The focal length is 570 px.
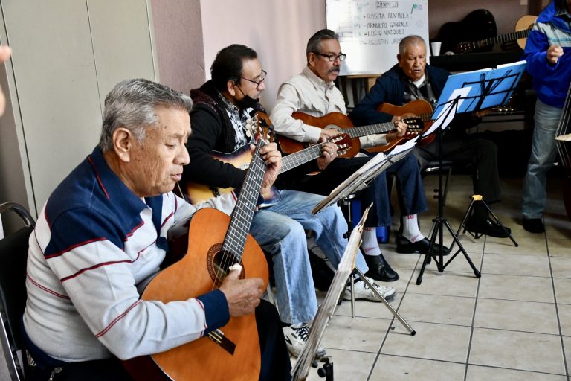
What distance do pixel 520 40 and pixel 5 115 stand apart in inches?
184

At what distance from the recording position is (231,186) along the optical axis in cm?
228

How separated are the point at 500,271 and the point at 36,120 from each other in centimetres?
239

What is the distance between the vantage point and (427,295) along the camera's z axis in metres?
2.78

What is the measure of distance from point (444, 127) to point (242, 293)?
6.53ft

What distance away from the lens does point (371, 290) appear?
269 cm

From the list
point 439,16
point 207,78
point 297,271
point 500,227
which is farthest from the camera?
point 439,16

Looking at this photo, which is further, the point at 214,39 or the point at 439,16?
the point at 439,16

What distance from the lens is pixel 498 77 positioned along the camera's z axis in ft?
9.92

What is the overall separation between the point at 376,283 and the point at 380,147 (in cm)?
85

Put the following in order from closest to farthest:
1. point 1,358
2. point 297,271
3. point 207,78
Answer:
1. point 1,358
2. point 297,271
3. point 207,78

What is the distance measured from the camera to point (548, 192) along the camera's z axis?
4.64m

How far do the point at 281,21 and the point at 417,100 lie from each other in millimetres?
1257

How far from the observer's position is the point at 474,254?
11.0 ft

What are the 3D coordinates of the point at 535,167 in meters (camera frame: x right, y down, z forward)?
(1.63, -0.15, 3.68)

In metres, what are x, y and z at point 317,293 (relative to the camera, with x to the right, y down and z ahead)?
(0.16, 0.52, 2.86)

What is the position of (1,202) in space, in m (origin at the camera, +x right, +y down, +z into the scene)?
(-1.03, 0.04, 2.06)

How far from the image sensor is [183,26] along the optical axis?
2865 millimetres

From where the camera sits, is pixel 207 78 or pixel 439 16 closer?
pixel 207 78

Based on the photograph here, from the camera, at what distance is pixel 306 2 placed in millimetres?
4590

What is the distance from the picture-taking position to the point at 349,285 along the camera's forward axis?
2668 millimetres

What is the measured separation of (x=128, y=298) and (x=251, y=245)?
1.82 feet
